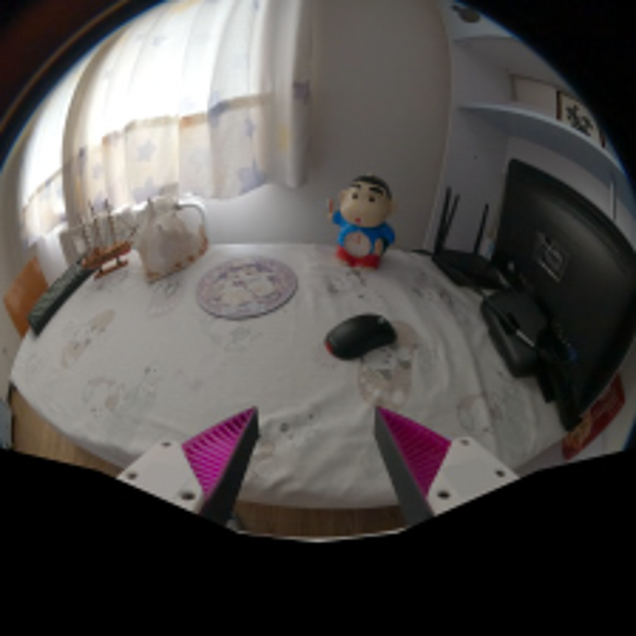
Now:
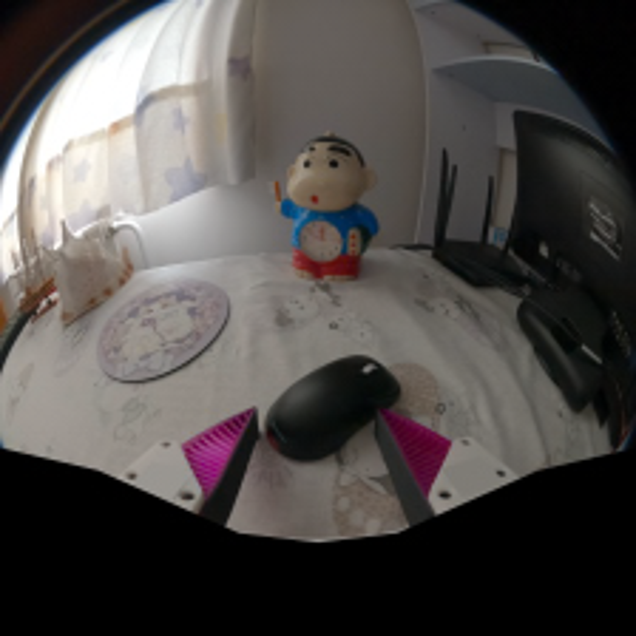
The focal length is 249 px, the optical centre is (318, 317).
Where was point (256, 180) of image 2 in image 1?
[309, 185]
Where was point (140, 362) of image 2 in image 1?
[240, 307]
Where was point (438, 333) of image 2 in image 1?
[422, 309]
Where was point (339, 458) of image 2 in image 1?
[361, 359]
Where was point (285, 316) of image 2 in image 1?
[333, 288]
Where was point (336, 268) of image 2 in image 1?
[365, 262]
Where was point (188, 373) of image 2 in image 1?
[277, 314]
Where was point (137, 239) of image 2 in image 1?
[202, 217]
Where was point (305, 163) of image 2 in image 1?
[353, 195]
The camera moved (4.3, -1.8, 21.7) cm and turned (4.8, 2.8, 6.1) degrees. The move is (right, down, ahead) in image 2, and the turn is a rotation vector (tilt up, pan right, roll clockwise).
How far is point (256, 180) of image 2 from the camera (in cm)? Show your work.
Same point in image 1: (309, 185)
Lens distortion: too large to triangulate
Depth by eye: about 59.5 cm
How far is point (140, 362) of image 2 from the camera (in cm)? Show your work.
Same point in image 1: (240, 307)
Lens distortion: too large to triangulate
Depth by eye: about 24.0 cm
